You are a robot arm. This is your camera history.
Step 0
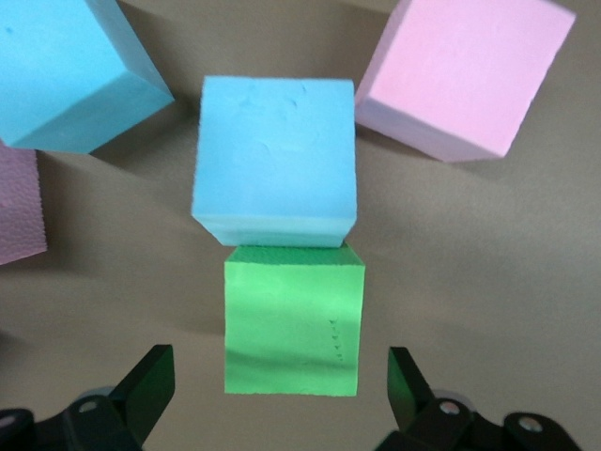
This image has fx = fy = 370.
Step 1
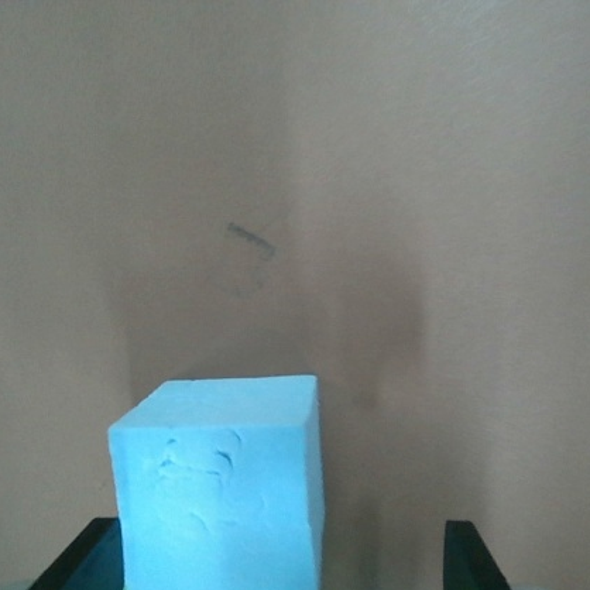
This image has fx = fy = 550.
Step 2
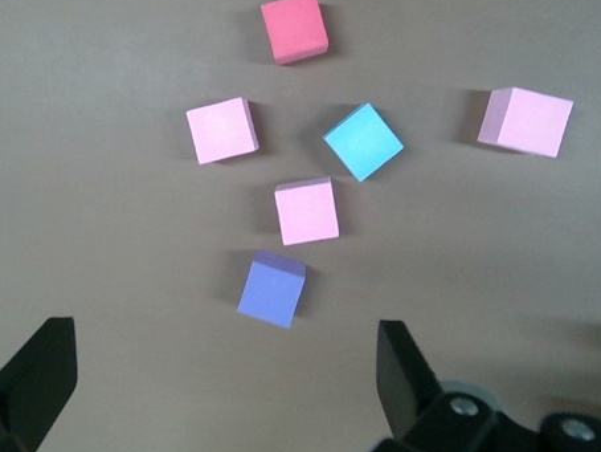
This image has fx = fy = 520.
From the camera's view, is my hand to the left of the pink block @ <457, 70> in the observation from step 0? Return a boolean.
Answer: True
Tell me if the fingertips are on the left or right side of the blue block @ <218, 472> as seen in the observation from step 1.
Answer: Right
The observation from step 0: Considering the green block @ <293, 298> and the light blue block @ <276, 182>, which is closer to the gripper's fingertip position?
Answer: The green block
